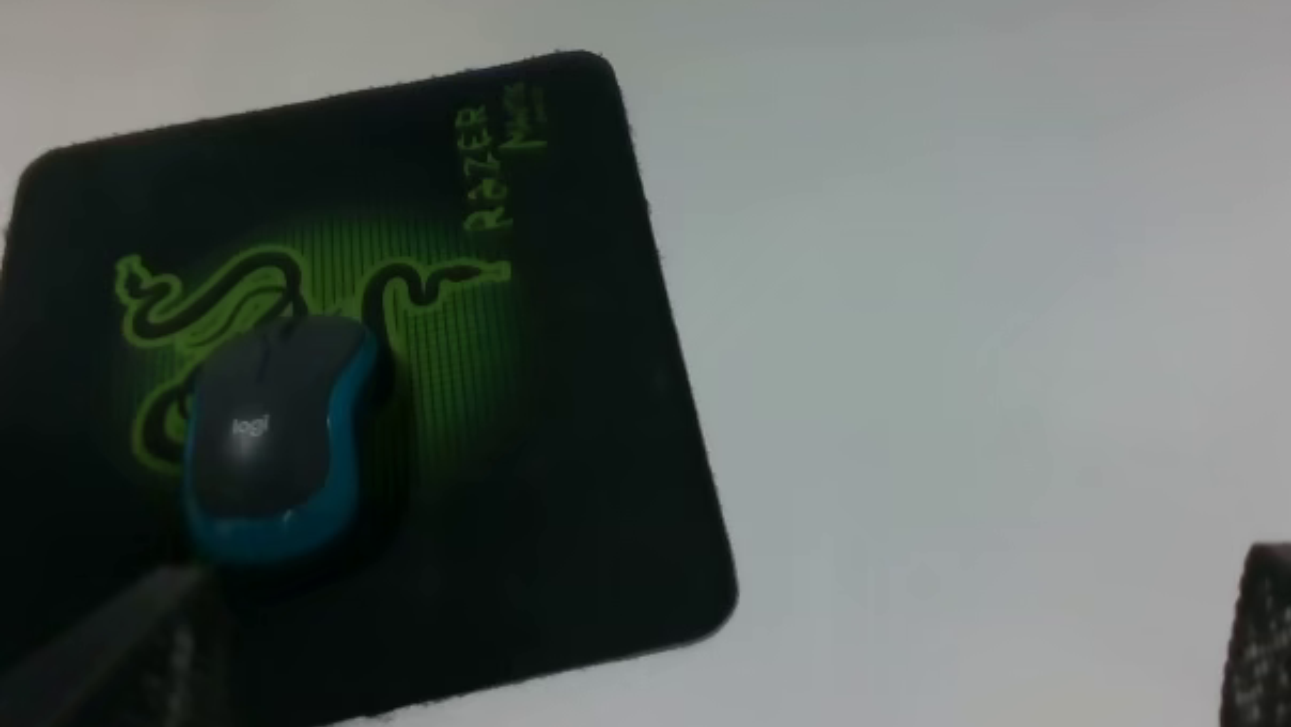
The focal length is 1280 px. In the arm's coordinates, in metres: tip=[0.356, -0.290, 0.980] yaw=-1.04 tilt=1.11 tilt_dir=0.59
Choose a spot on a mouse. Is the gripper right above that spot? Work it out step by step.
Mouse: at (278, 443)
Where the gripper would land: below the picture
Error right in the picture ≈ -0.151 m
Error up in the picture ≈ 0.176 m
Picture right, in the arm's axes = (cos(yaw), sin(yaw)) = (cos(-1.04), sin(-1.04)) = (0.506, -0.862)
Picture up, in the arm's axes = (-sin(yaw), cos(yaw)) = (0.862, 0.506)
Move = error right * picture right + error up * picture up = -0.151 * (0.506, -0.862) + 0.176 * (0.862, 0.506) = (0.075, 0.219) m
Goal = tip + move = (0.356, -0.290) + (0.075, 0.219) = (0.431, -0.071) m
Distance to move = sqrt(0.075^2 + 0.219^2) = 0.231 m
Lined up (within 0.02 m)? 0.231 >= 0.02, so no
